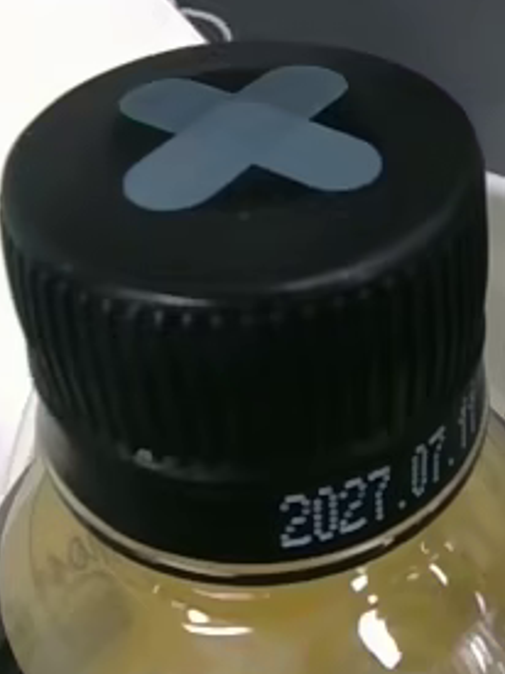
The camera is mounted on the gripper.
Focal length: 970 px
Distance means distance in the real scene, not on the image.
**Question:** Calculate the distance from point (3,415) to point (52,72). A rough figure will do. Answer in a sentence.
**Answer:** The distance from point (3,415) to point (52,72) is 197 mm.

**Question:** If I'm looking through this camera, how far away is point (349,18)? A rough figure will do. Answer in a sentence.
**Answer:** The camera sees point (349,18) at a depth of 1322 mm.

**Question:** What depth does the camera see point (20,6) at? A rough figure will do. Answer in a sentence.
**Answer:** In camera coordinates, point (20,6) has a depth of 564 mm.

